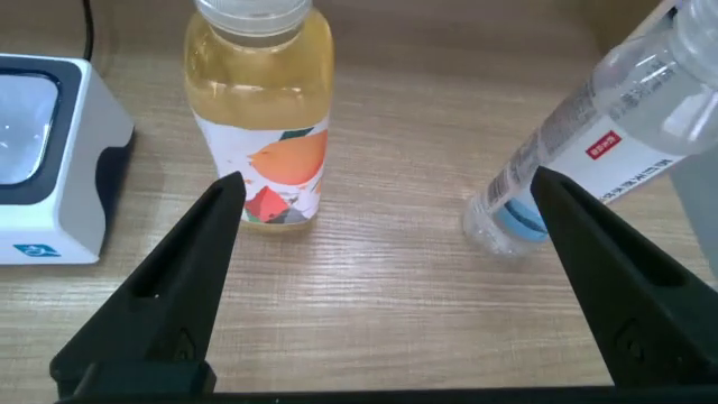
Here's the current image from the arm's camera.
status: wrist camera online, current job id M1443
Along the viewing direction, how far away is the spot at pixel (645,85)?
The depth is 0.151 meters.
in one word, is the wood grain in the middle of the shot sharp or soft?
soft
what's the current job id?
it's M1443
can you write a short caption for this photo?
an open black gripper reaches toward two plastic bottles, with a white device off to the left.
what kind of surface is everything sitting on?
it's a light brown surface with a wood grain look.
